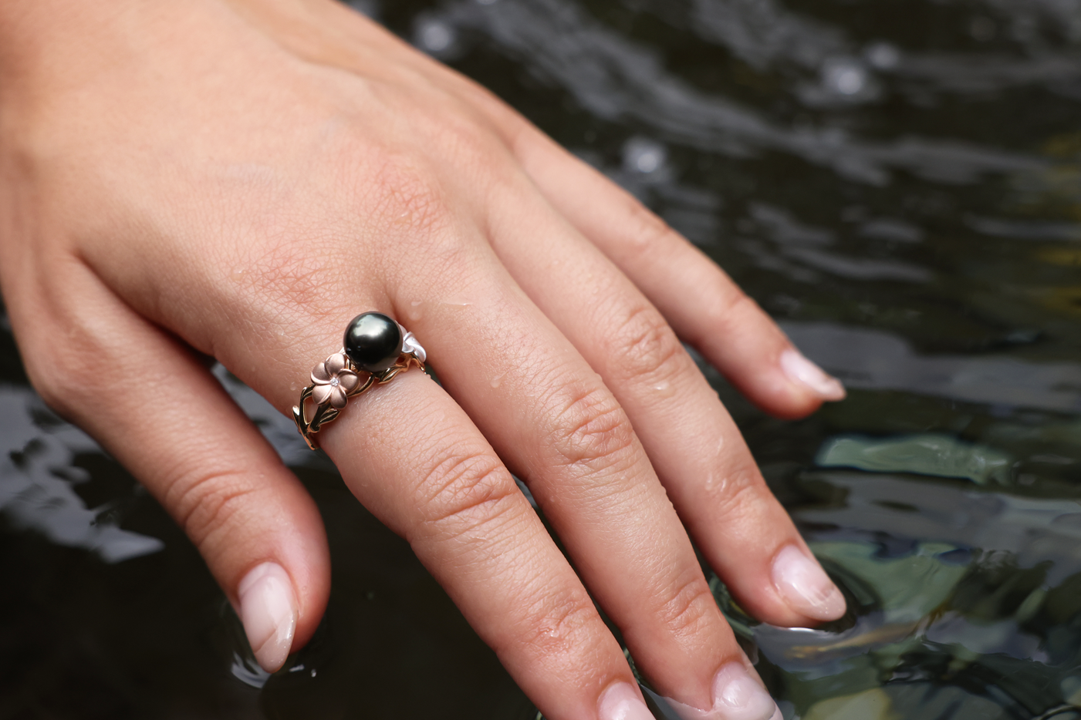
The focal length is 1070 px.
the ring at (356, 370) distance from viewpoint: 14.7 cm.
